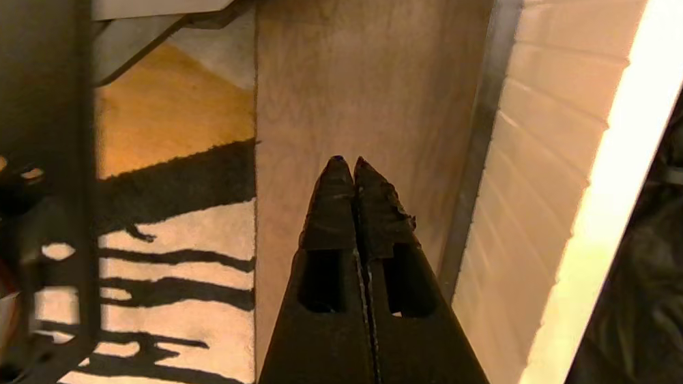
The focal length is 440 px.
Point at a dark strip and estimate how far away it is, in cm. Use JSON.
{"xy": [169, 290], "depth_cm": 69.6}
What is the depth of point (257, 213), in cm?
63.1
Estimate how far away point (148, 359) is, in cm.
75.1
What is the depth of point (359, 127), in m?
0.568
